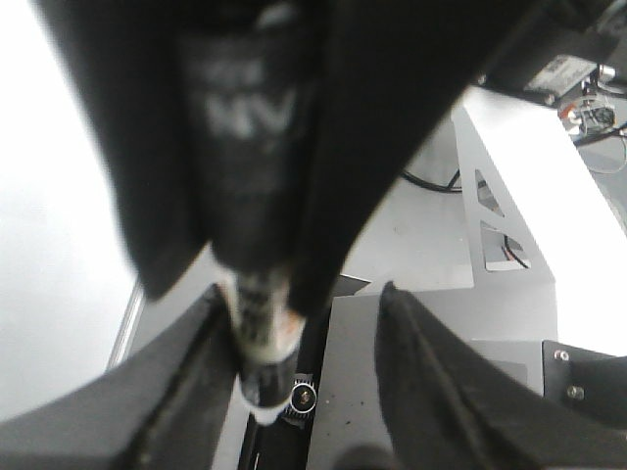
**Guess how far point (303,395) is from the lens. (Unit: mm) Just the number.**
873

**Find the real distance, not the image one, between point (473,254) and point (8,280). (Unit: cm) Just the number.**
46.4

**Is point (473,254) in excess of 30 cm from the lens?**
Yes.

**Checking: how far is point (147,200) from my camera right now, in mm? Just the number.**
63

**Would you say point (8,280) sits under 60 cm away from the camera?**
Yes.

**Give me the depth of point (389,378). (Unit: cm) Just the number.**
10.9

